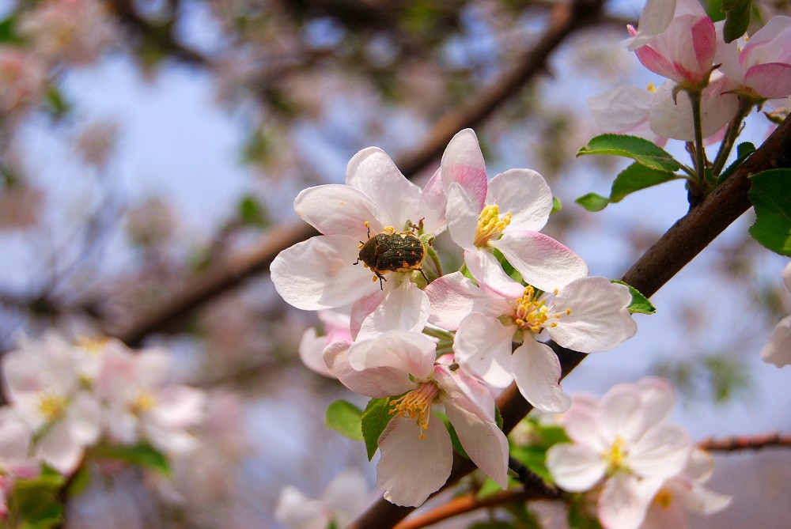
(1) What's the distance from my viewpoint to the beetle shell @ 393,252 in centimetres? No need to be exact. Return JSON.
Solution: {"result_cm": 18}
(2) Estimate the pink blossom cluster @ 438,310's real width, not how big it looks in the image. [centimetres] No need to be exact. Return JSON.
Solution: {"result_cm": 7}
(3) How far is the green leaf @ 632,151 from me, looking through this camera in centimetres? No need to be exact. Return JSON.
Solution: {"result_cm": 20}
